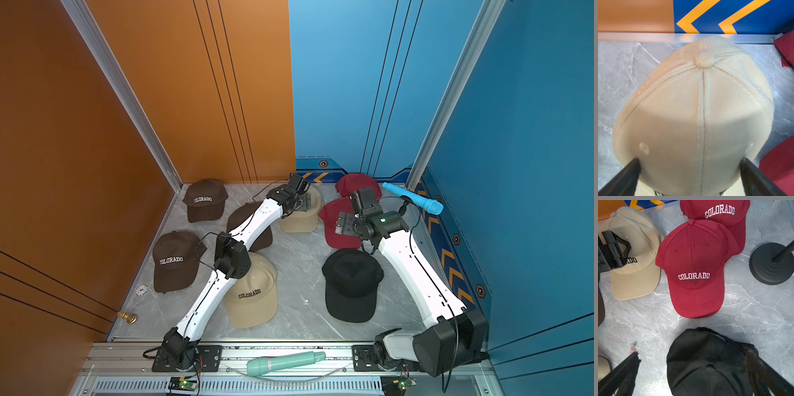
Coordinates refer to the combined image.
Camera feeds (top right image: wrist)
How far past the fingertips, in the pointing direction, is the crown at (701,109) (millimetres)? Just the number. 6
